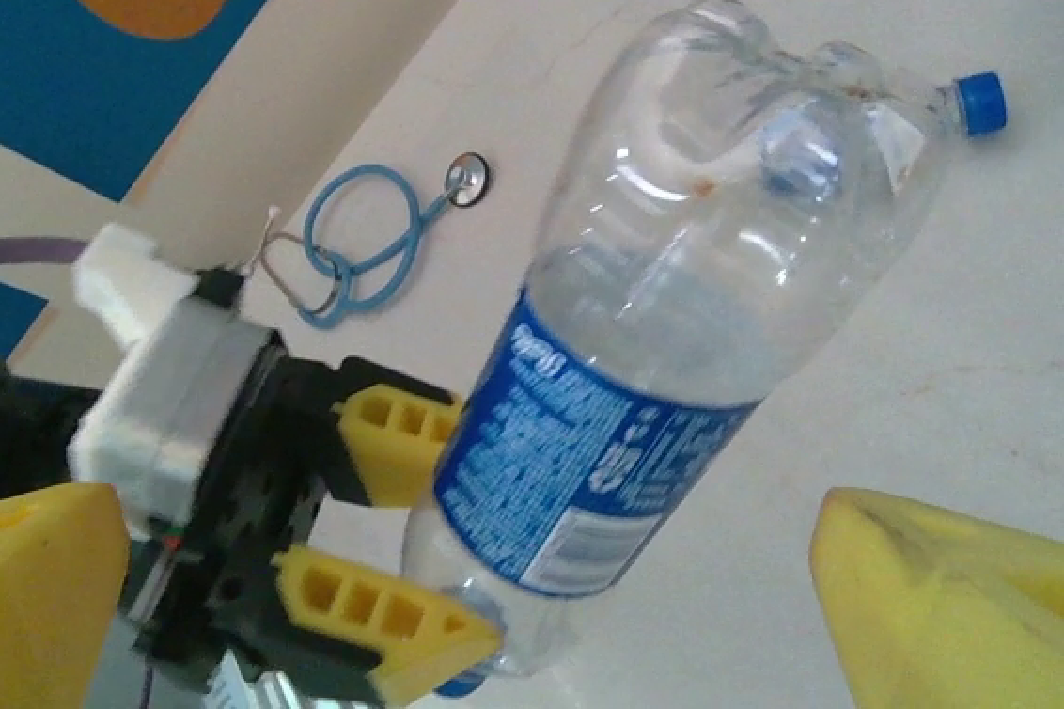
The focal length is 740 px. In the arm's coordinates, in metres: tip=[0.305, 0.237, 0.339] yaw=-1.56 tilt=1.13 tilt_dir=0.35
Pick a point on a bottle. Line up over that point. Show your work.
Bottle: pixel (613, 427)
Where the gripper would land: (899, 660)
Gap right in the image: about -0.006 m
Gap up in the image: about 0.030 m
Image right, in the arm's axes = (cos(yaw), sin(yaw)) = (cos(-1.56), sin(-1.56)) = (0.011, -1.000)
Image up, in the arm's axes = (-sin(yaw), cos(yaw)) = (1.000, 0.011)
Move = gap right * image right + gap up * image up = -0.006 * (0.011, -1.000) + 0.030 * (1.000, 0.011) = (0.030, 0.006) m
New position = tip + move = (0.305, 0.237) + (0.030, 0.006) = (0.335, 0.243) m
Length of the move = sqrt(0.030^2 + 0.006^2) = 0.031 m
Lined up already (within 0.02 m)? 0.031 >= 0.02, so no
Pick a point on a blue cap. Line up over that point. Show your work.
Blue cap: pixel (978, 104)
Where the gripper would land: (899, 660)
Gap right in the image: about 0.108 m
Gap up in the image: about 0.234 m
Image right, in the arm's axes = (cos(yaw), sin(yaw)) = (cos(-1.56), sin(-1.56)) = (0.011, -1.000)
Image up, in the arm's axes = (-sin(yaw), cos(yaw)) = (1.000, 0.011)
Move = gap right * image right + gap up * image up = 0.108 * (0.011, -1.000) + 0.234 * (1.000, 0.011) = (0.235, -0.105) m
New position = tip + move = (0.305, 0.237) + (0.235, -0.105) = (0.540, 0.132) m
Length of the move = sqrt(0.235^2 + (-0.105)^2) = 0.257 m
Lined up already (within 0.02 m)? 0.257 >= 0.02, so no
